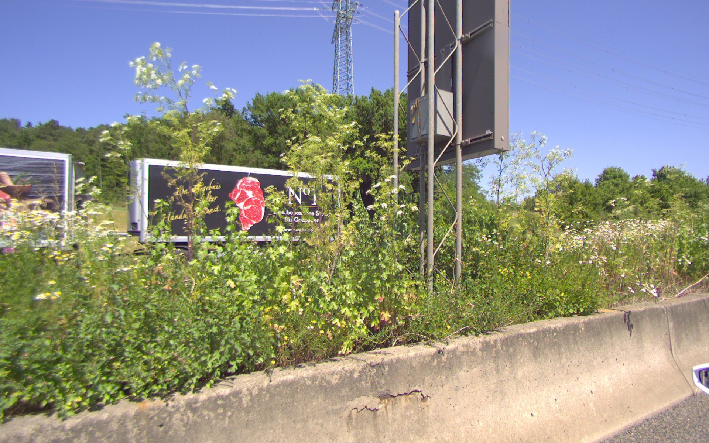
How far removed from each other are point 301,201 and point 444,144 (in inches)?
72.6

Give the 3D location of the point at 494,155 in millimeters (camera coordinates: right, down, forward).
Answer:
(1220, -583, 3233)

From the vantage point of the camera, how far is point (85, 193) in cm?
249

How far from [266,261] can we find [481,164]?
2.09 metres

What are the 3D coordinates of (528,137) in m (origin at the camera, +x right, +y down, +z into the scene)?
(1.84, -0.90, 3.91)

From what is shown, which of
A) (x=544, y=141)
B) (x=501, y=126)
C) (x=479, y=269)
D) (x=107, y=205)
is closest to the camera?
(x=107, y=205)

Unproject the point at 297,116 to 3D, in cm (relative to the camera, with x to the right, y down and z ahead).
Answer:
(-43, -74, 260)

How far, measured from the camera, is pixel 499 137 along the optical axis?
3125 millimetres

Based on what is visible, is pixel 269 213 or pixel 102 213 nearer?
pixel 269 213

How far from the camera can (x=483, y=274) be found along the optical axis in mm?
3551

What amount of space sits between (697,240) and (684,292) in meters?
1.23

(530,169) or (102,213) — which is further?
(530,169)

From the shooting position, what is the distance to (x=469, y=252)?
12.4ft

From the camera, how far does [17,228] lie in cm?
162

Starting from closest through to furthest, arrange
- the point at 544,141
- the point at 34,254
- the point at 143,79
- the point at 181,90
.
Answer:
the point at 34,254, the point at 143,79, the point at 181,90, the point at 544,141

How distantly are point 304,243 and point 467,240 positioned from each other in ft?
7.51

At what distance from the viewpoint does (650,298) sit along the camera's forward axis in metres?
3.68

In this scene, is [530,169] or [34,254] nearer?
[34,254]

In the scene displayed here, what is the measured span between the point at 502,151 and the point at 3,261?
338cm

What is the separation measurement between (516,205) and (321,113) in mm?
2292

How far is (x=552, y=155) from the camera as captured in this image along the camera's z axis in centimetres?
380

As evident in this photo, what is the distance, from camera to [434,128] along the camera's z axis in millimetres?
3311

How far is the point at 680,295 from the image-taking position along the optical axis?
3922 millimetres
